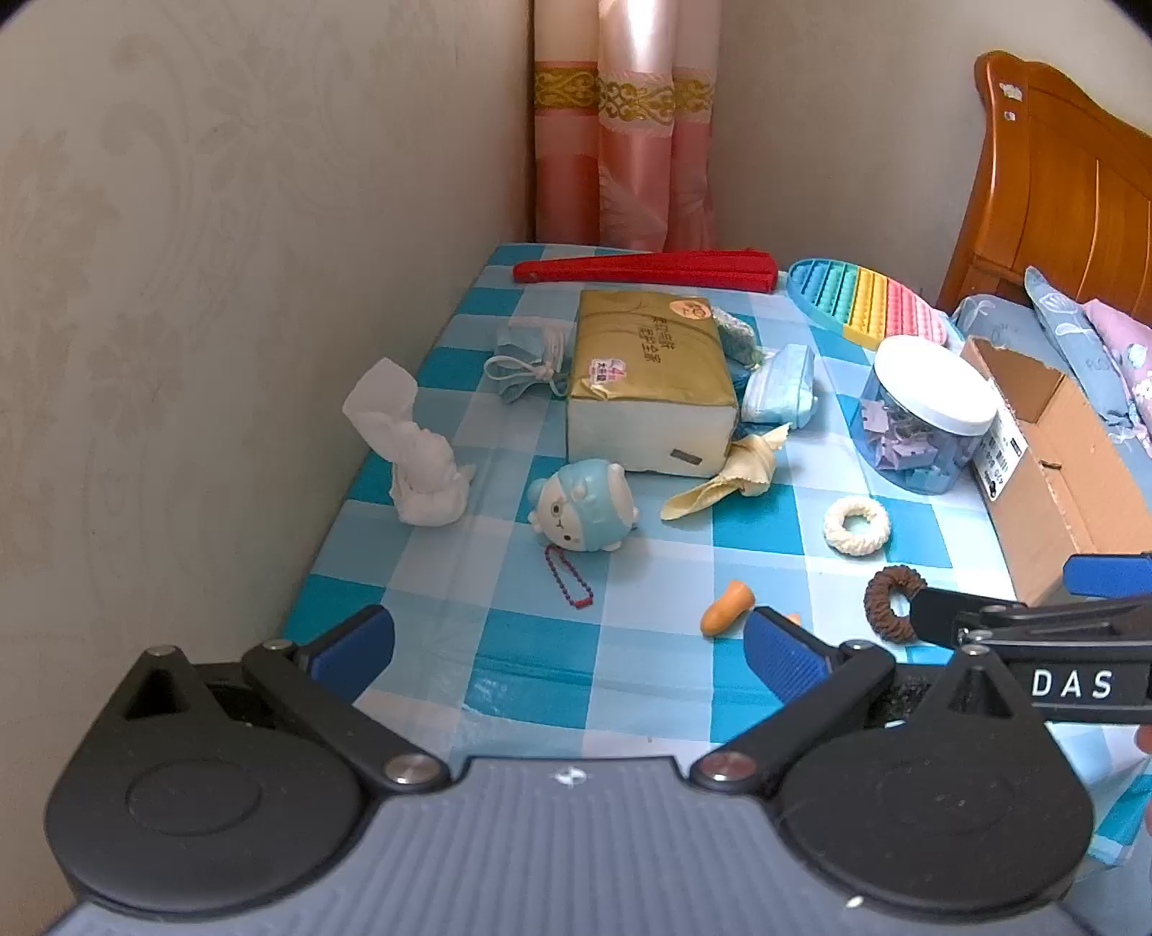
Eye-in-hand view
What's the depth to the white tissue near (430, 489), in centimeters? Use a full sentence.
From the viewpoint of this photo, the white tissue near (430, 489) is 27.9 cm away.
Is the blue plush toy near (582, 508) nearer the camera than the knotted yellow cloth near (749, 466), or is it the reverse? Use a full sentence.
Of the blue plush toy near (582, 508) and the knotted yellow cloth near (749, 466), the camera is closer to the blue plush toy.
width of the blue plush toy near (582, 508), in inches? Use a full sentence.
To grasp the blue plush toy near (582, 508), the gripper must open about 2.0 in.
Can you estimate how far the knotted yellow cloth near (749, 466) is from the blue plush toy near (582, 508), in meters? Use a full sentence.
Measured point to point, the blue plush toy near (582, 508) and the knotted yellow cloth near (749, 466) are 0.110 m apart.
